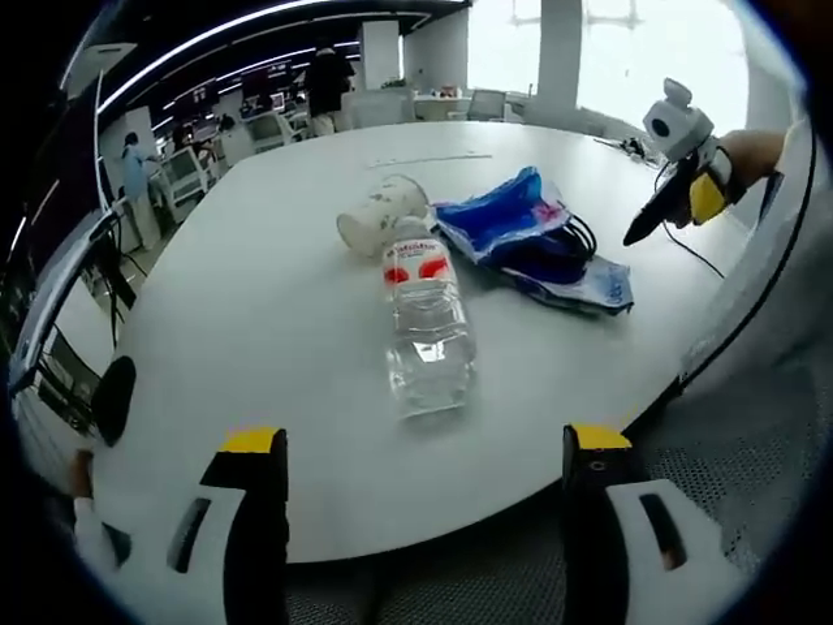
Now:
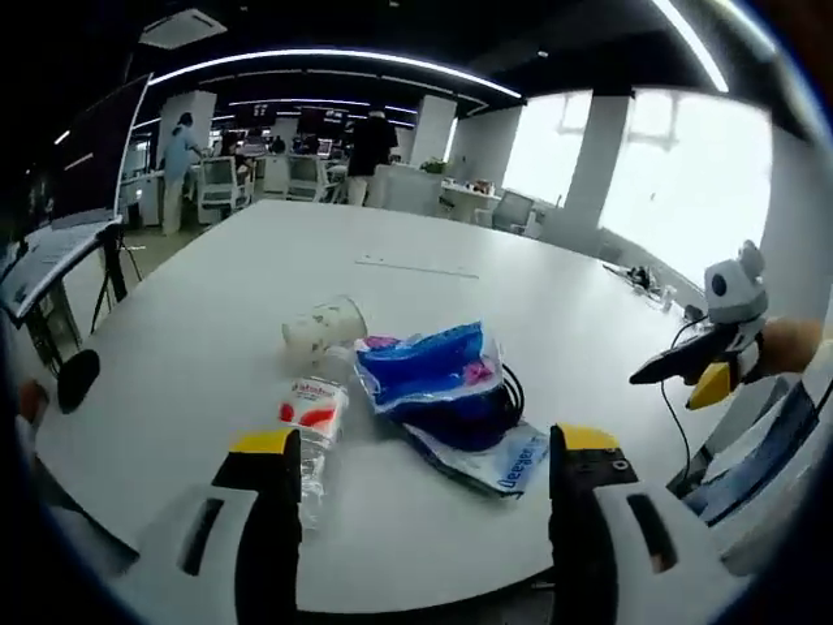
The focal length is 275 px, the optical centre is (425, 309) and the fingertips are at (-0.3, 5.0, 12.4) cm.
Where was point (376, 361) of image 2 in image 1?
[457, 213]
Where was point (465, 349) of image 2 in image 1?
[527, 193]
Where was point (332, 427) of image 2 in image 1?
[452, 274]
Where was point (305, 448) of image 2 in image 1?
[437, 299]
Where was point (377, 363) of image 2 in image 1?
[457, 215]
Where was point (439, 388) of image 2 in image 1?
[521, 228]
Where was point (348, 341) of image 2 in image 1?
[415, 210]
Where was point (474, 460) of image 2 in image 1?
[575, 288]
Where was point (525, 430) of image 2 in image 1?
[599, 262]
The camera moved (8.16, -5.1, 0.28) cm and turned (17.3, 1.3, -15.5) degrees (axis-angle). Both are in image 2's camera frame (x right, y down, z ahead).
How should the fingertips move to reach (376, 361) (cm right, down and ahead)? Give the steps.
Match in image 1: (457, 213)
Lens distortion: small
With the camera's turn undone = (457, 213) rotated by (-17.3, -1.3, 15.5) degrees = (462, 309)
Parallax in x = 462 - 376 = 86 px
Pixels from centre = 462 - 425 = 37 px
Depth = (focal length * move right - pixels from centre * move ahead) / parallax = (275 * 8.16 - 37 * 0.28) / 86 = (2244 - 10.36) / 86 = 2233.64 / 86 = 26.0 cm
Right of the camera = (x - centre x) * depth / focal length = (376 - 425) * 26.0 / 275 = -4.6 cm
Down from the camera = (y - centre y) * depth / focal length = (361 - 309) * 26.0 / 275 = 4.9 cm
Offset = (right, down, depth) - fingertips = (-4.6, 4.9, 26.0) - (-0.3, 5.0, 12.4) = (-4.3, -0.1, 13.6) cm
If I closed now, would that point be between the fingertips? no
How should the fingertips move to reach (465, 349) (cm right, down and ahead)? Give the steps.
Match in image 1: (527, 193)
Lens distortion: too large to triangulate
Estimated depth: about 27.4 cm
Right of the camera = (x - centre x) * depth / focal length = (465 - 425) * 27.4 / 275 = 4.0 cm
Down from the camera = (y - centre y) * depth / focal length = (349 - 309) * 27.4 / 275 = 4.0 cm
Offset = (right, down, depth) - fingertips = (4.0, 4.0, 27.4) - (-0.3, 5.0, 12.4) = (4.3, -1.0, 15.0) cm
If I closed now, would that point be between the fingertips? no
